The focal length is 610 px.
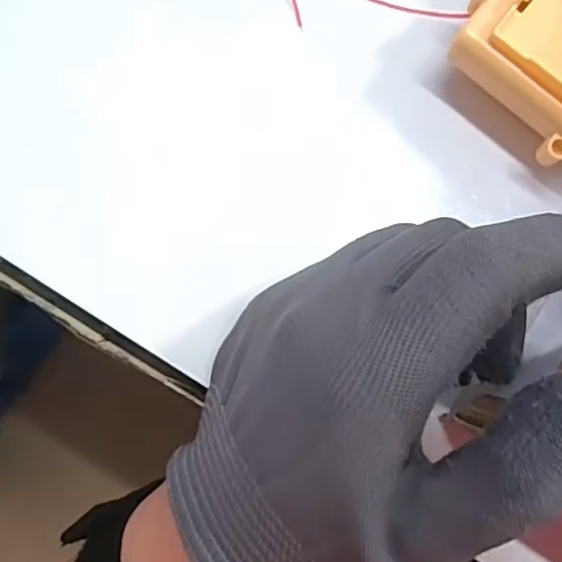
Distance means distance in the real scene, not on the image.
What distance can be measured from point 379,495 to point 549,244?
0.070 m

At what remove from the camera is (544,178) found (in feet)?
0.700

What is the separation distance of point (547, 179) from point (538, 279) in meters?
0.095

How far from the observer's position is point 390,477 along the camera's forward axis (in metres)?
0.138

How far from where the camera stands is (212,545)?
162mm

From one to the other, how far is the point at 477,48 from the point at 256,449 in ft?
0.465

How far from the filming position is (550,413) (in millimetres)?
122

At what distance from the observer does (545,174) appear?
0.213 meters

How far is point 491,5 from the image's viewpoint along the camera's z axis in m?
0.192

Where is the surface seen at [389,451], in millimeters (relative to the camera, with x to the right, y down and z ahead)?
(25, 39, 137)

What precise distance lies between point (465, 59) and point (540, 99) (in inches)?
1.08

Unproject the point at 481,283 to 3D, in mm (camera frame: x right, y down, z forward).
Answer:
(44, 1, 131)

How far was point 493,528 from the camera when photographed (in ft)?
0.412

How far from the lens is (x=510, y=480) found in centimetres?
12.3

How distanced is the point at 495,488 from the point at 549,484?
0.011 meters

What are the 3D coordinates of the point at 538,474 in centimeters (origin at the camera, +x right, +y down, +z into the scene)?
(5.3, 4.0, 12.1)

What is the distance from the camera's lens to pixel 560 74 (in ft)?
0.608
